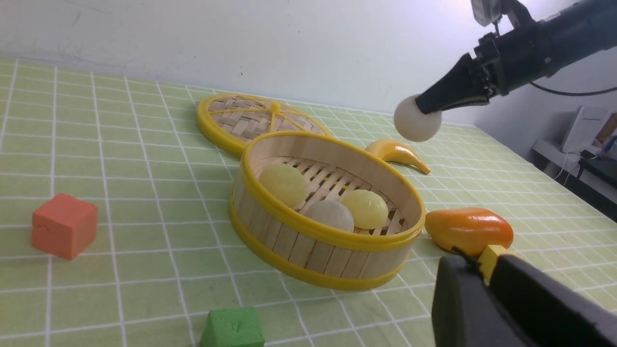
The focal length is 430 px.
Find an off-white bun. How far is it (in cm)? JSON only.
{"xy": [416, 126], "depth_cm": 50.7}
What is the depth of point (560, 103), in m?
1.299
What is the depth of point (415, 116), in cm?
50.5
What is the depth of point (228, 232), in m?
0.458
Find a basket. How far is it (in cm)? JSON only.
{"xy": [343, 260], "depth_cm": 42.0}
